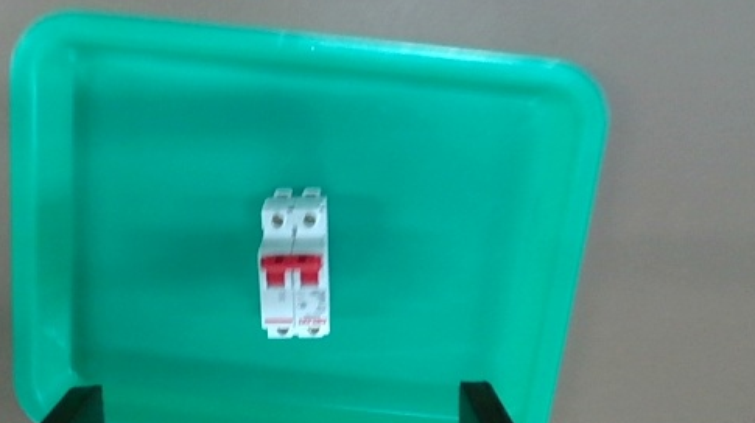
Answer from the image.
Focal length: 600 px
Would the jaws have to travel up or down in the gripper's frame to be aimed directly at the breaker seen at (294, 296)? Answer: down
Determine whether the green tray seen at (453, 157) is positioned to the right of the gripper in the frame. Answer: yep
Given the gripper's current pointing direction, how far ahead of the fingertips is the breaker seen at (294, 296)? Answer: 14.9 cm
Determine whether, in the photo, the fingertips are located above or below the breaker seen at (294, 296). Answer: below
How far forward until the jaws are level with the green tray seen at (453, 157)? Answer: 20.4 cm
